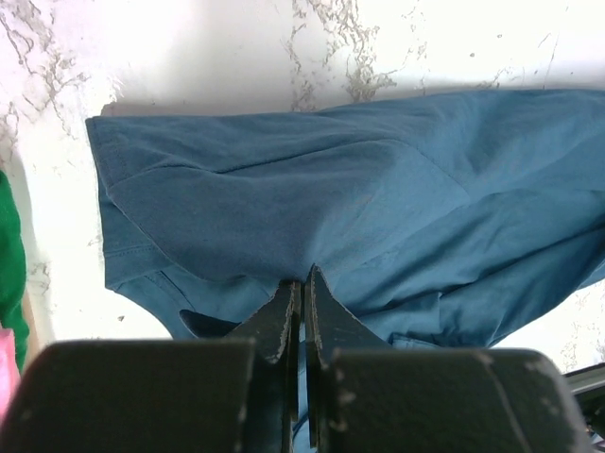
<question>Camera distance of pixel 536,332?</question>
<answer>approx. 412 mm</answer>
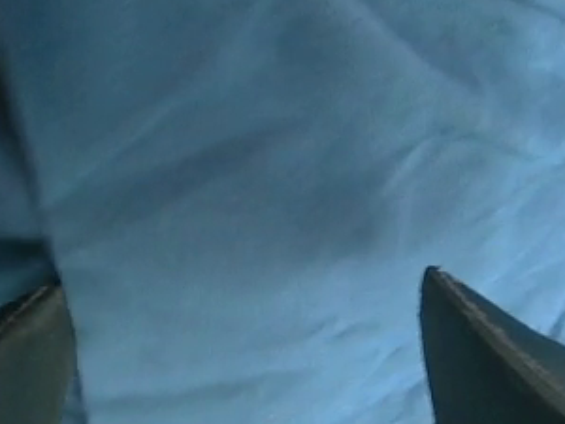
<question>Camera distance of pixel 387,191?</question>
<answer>approx. 158 mm</answer>
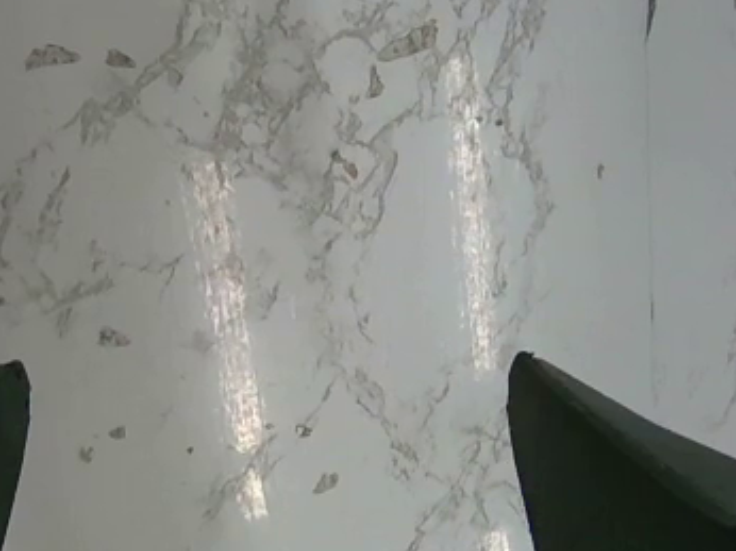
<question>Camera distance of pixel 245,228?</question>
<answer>approx. 286 mm</answer>
